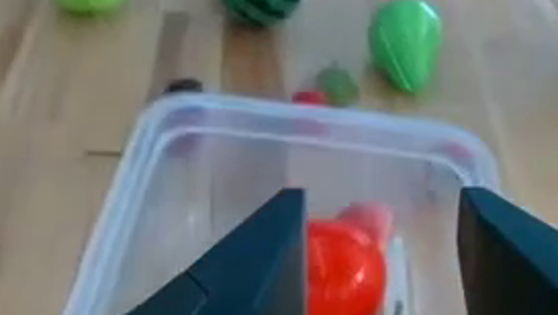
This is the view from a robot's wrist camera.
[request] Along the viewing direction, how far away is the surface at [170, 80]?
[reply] 43.2 centimeters.
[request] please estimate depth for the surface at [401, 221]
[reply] 36.5 centimeters.
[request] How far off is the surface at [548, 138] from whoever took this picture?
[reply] 42.0 centimeters.
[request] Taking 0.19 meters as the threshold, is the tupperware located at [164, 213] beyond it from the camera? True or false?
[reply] True.
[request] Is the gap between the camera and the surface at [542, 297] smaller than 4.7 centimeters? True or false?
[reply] False.
